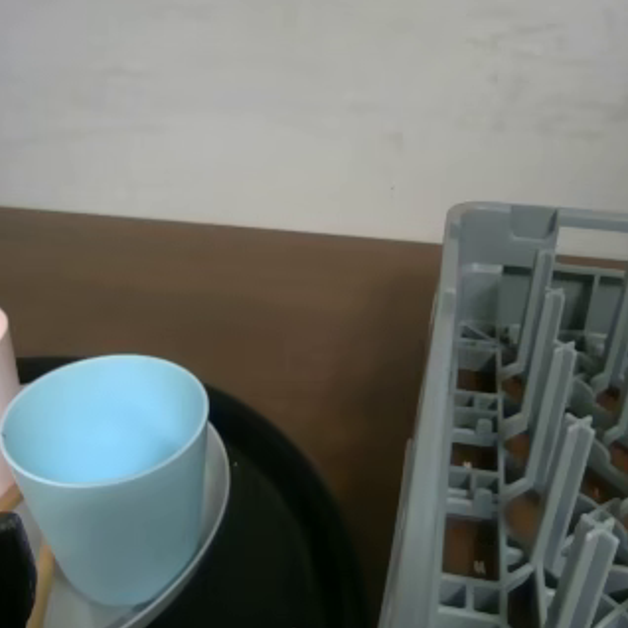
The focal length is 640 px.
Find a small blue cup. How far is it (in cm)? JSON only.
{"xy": [105, 425], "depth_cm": 27.8}
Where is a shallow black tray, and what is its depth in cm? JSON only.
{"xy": [267, 613], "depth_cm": 26.8}
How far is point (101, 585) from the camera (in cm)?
24.7
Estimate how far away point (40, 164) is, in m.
0.664
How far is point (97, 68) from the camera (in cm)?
60.5
